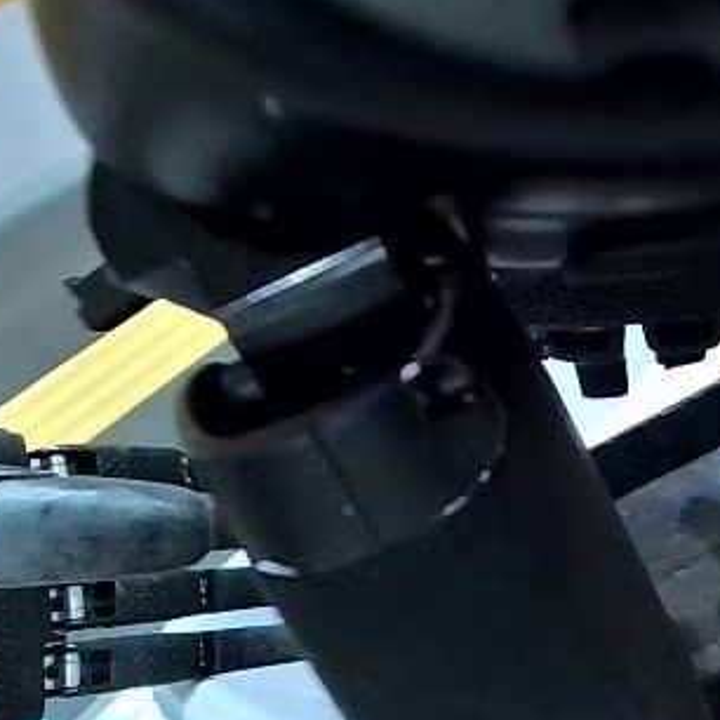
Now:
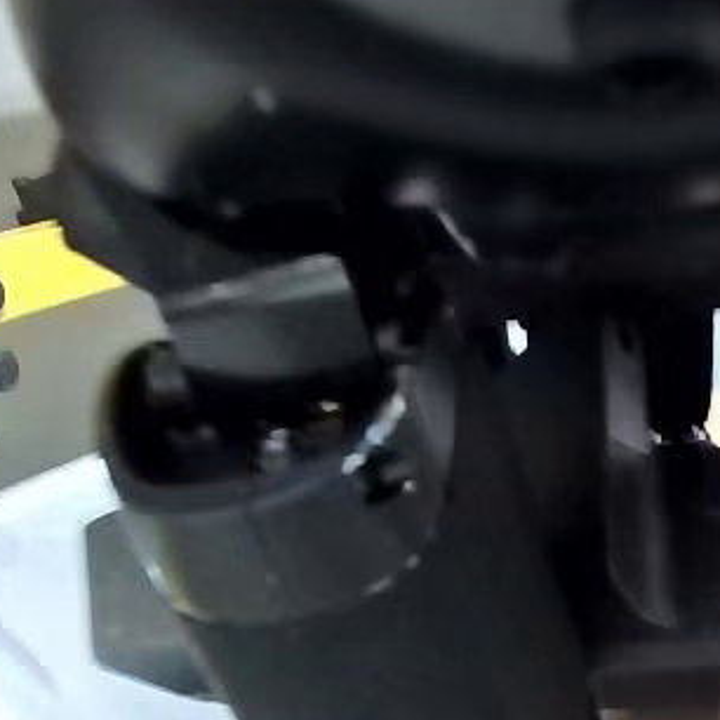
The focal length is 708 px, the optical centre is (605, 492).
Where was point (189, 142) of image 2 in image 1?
on the gripper
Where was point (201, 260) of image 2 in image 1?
on the gripper
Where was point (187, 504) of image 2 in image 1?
on the gripper
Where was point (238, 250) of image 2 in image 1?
on the gripper
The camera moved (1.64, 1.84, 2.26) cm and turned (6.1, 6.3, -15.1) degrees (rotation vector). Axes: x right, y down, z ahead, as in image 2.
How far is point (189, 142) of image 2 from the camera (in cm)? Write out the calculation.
Same point in image 1: it moves with the camera, so can't triangulate
Estimated depth ≈ 5.5 cm
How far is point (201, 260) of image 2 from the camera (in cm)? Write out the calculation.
Same point in image 1: it moves with the camera, so can't triangulate
Estimated depth ≈ 6.0 cm
